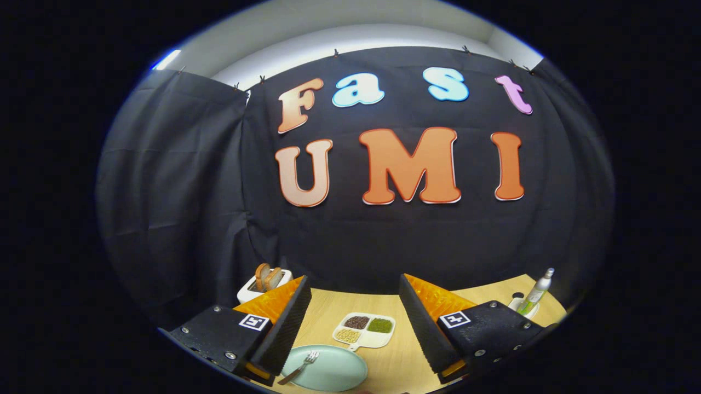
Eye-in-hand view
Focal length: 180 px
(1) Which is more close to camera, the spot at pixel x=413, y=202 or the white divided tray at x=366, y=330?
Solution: The white divided tray at x=366, y=330
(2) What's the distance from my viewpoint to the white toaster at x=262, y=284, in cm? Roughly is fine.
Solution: Around 42 cm
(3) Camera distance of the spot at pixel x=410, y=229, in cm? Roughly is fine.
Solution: Around 67 cm
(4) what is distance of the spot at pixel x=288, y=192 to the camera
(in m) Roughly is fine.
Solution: Around 0.84 m
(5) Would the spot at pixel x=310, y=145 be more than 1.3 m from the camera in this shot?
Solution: Nope
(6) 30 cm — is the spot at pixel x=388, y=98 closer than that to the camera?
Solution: Nope
